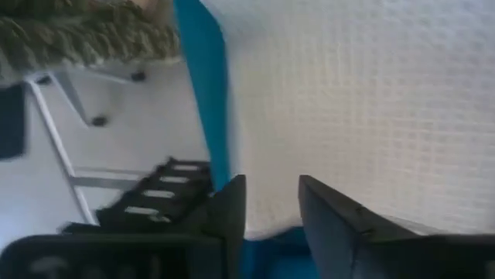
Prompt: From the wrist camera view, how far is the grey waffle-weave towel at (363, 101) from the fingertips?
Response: 7.9 cm.

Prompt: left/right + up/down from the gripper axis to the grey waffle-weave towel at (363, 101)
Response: Right by 5.7 cm, up by 2.7 cm.

